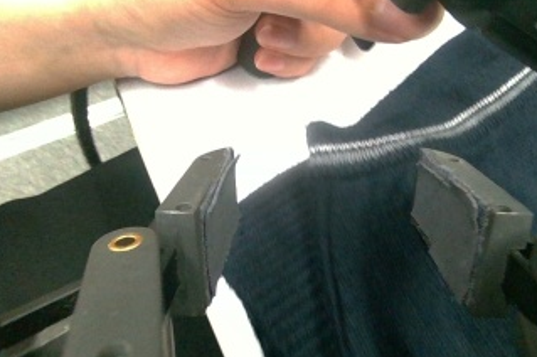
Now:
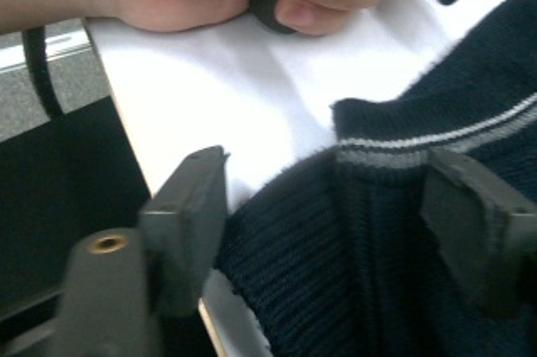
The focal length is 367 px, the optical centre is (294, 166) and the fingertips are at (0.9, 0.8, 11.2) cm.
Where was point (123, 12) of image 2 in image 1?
[142, 72]
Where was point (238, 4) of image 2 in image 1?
[228, 59]
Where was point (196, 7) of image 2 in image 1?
[195, 64]
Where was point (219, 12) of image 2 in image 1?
[214, 66]
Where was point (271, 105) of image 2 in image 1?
[259, 130]
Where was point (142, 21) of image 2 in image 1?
[156, 77]
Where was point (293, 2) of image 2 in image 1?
[268, 54]
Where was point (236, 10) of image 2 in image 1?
[228, 64]
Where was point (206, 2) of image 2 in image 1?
[202, 60]
